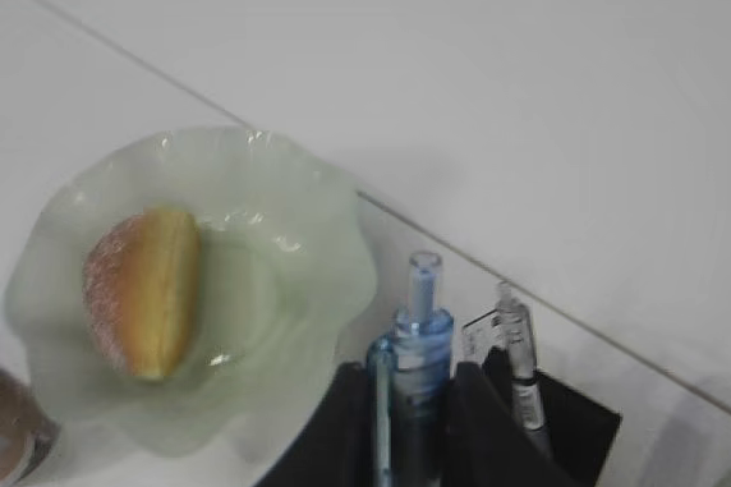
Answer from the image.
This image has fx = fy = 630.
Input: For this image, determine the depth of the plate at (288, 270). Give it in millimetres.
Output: 450 mm
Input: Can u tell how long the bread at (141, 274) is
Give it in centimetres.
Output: 10.4 cm
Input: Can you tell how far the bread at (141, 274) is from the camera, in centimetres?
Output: 37.9 cm
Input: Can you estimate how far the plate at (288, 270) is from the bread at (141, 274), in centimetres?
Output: 10.3 cm
